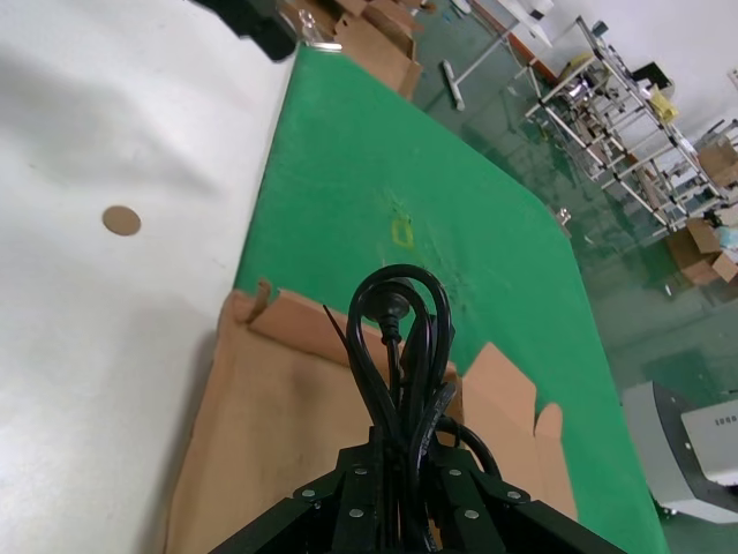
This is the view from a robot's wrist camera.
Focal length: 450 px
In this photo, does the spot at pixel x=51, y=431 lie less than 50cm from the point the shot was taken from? Yes
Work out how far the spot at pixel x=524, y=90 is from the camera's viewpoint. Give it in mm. 4399mm
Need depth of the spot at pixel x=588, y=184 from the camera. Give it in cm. 417.5cm
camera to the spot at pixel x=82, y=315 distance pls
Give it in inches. 11.1in
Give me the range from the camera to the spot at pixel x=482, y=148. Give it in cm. 310.5cm
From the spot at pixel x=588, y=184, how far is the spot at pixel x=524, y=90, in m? 1.119m
